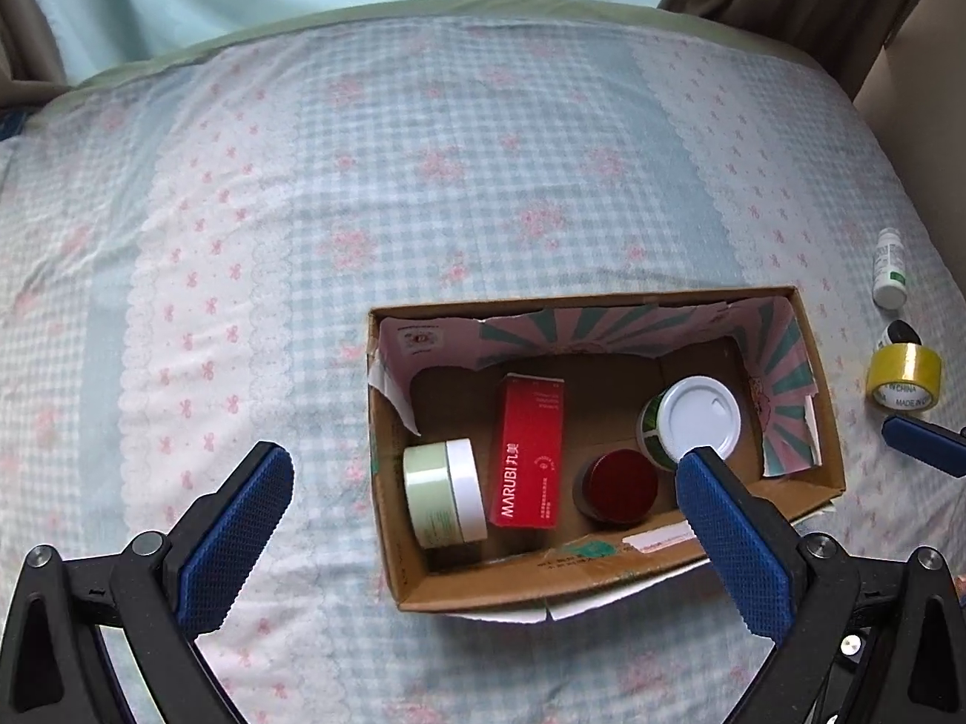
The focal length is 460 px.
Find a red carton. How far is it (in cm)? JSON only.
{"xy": [530, 462], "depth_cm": 29.3}
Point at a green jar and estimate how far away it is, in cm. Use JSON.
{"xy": [443, 495], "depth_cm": 25.5}
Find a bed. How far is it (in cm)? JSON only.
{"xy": [264, 236], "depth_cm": 38.3}
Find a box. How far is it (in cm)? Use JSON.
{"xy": [412, 562], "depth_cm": 24.3}
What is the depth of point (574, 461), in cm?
33.6
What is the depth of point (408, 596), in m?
0.214
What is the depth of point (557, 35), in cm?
51.9
